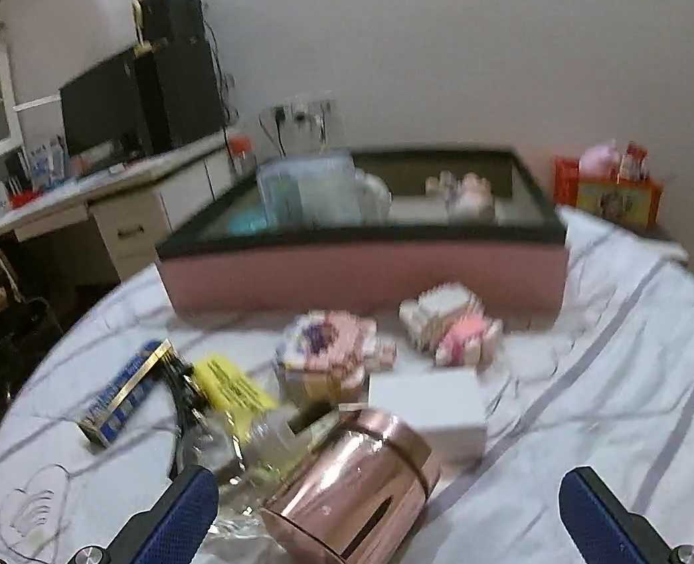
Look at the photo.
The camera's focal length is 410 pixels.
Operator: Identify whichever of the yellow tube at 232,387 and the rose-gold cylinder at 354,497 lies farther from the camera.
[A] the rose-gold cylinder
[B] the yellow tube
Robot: [B] the yellow tube
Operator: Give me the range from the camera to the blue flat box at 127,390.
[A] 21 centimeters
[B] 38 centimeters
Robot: [A] 21 centimeters
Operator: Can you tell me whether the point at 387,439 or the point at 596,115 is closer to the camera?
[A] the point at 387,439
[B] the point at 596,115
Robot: [A] the point at 387,439
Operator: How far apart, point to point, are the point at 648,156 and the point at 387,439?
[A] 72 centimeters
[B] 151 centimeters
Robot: [B] 151 centimeters
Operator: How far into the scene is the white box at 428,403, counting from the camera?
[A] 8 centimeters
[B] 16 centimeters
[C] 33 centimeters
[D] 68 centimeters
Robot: [B] 16 centimeters
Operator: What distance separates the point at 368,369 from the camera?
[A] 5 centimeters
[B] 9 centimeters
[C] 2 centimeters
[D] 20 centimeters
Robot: [D] 20 centimeters
